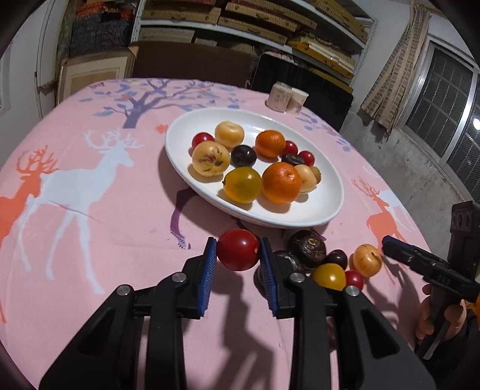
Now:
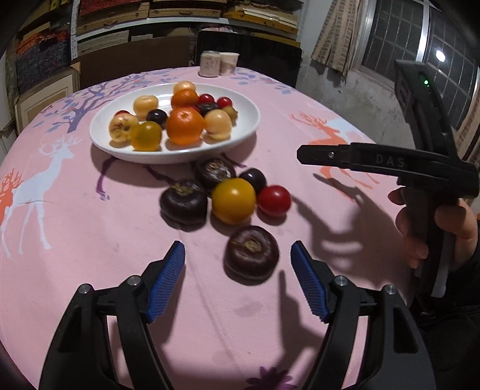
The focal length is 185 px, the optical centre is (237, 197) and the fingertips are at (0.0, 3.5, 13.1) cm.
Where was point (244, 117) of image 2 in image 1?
[325, 181]
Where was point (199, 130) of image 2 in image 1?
[296, 193]
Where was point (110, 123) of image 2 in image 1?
[198, 148]
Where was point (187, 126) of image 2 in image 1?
[289, 187]
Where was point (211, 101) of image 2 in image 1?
[296, 153]
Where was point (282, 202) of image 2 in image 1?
[358, 286]
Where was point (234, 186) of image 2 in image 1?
[332, 272]
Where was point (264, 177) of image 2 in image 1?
[347, 259]
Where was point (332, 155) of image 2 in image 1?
[410, 259]
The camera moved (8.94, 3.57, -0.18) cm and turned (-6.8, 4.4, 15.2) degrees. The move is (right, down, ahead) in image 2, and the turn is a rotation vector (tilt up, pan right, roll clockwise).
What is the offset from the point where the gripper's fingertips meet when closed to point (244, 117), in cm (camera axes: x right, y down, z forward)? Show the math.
Match in image 1: (325, 181)
Lens distortion: too large to triangulate
Depth by eye ≈ 27.3 cm
Right of the camera ≈ 1.1 cm
Down from the camera ≈ -12.7 cm
From the fingertips = (right, down, depth) - fingertips = (1.1, -12.7, 27.3) - (0.0, 3.5, 13.1) = (1.1, -16.2, 14.2) cm
Would closing now pinch that exact spot? no
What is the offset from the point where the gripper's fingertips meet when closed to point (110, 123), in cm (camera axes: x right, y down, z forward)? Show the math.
Match in image 1: (198, 148)
Lens distortion: too large to triangulate
Depth by eye ≈ 17.7 cm
Right of the camera ≈ -15.9 cm
Down from the camera ≈ -9.3 cm
From the fingertips = (right, down, depth) - fingertips = (-15.9, -9.3, 17.7) - (0.0, 3.5, 13.1) = (-15.9, -12.8, 4.6) cm
Would closing now pinch that exact spot? no
